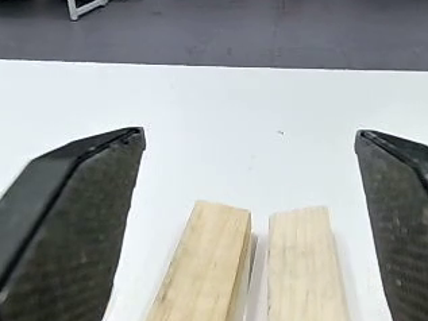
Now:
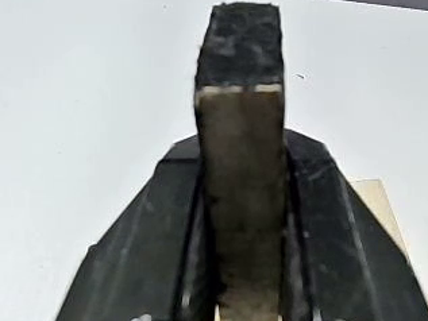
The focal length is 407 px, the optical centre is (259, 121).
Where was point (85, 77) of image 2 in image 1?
hidden
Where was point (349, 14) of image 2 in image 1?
[334, 80]
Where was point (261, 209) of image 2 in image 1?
moved
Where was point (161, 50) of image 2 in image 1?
[159, 121]
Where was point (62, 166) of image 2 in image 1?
hidden
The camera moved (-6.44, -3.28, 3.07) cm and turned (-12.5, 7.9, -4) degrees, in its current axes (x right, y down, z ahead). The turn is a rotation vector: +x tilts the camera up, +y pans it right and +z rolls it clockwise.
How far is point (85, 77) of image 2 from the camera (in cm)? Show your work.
Same point in image 1: hidden, so can't triangulate
Estimated depth ≈ 29.0 cm
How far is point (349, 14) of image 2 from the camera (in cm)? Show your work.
Same point in image 1: (334, 80)
Lens distortion: small
With the camera's turn undone = (334, 80) rotated by (12.5, -7.9, 4) degrees = (285, -8)
Disparity in x = 285 - 349 = -64 px
Pixels from centre = 285 - 259 = 26 px
Depth = (focal length * move right - pixels from centre * move ahead) / disparity = (407 * (-6.44) - 26 * 3.07) / (-64) = (-2621.08 - 79.82) / (-64) = -2700.9 / (-64) = 42.2 cm
